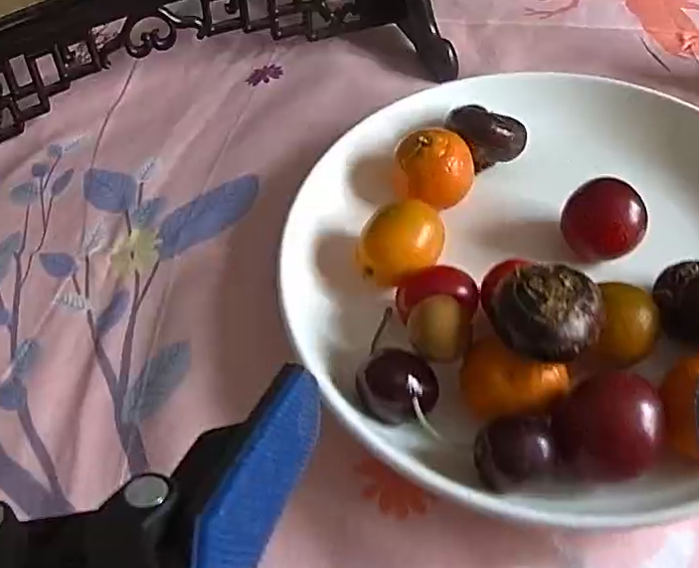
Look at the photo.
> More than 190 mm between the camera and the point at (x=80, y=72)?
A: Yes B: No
A
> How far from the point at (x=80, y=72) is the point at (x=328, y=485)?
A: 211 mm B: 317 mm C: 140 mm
B
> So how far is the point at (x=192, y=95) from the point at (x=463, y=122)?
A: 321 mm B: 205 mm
B
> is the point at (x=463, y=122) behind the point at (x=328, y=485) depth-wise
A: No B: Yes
B
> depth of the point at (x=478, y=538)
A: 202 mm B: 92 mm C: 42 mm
A
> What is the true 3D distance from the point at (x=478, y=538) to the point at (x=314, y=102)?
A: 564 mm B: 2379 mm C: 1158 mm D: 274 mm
D
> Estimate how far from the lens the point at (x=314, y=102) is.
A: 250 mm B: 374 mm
B
